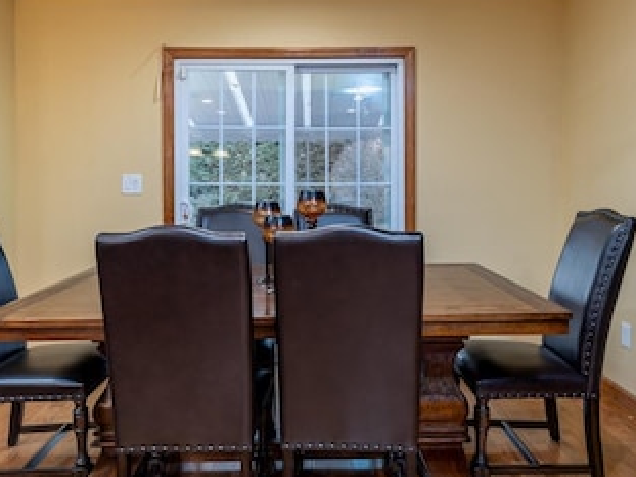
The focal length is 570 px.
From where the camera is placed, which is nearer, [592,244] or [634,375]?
[592,244]

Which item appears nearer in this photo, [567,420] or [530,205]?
[567,420]

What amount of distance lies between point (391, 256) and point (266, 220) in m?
0.77

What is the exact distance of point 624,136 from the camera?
2866 mm

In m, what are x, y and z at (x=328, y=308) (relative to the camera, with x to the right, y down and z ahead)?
(0.03, 0.19, 1.62)

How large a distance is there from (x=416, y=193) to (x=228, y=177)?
3.98ft

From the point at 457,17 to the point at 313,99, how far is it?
105 centimetres

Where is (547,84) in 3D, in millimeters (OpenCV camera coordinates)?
(1465, -992, 3567)

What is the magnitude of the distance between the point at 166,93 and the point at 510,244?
2392 millimetres

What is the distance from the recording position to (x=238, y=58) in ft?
11.5

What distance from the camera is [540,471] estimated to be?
2.18 meters

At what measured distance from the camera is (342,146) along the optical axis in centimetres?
366

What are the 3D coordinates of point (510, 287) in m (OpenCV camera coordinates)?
(0.76, 0.18, 2.26)

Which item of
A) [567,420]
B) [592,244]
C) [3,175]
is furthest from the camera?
[3,175]

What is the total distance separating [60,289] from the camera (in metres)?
2.28

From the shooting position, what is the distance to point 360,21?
11.5ft

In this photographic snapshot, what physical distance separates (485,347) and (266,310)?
100cm

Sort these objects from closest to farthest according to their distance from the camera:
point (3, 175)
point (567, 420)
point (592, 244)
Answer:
point (592, 244), point (567, 420), point (3, 175)

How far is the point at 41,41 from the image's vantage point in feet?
11.4

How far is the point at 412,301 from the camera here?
5.26ft

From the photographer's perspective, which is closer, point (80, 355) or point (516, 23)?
point (80, 355)

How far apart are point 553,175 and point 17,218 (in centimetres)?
341

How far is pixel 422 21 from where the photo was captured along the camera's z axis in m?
3.52
